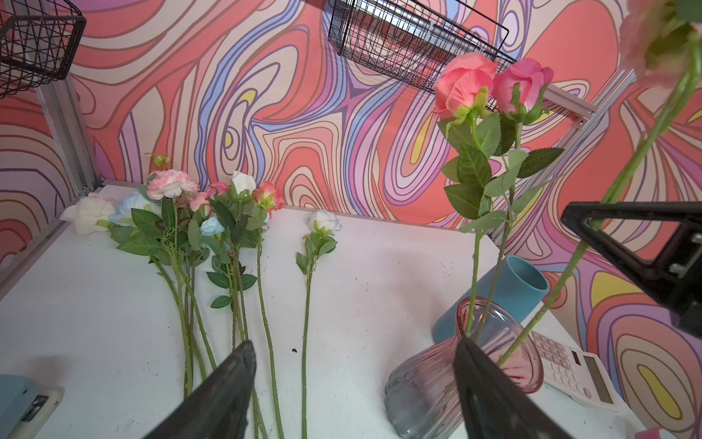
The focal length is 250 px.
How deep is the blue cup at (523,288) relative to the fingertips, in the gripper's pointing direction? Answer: I'd say 21.9 cm.
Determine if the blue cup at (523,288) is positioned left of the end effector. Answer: Nope.
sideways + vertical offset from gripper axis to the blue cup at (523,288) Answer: It's 25.6 cm right and 16.9 cm down in the gripper's frame.
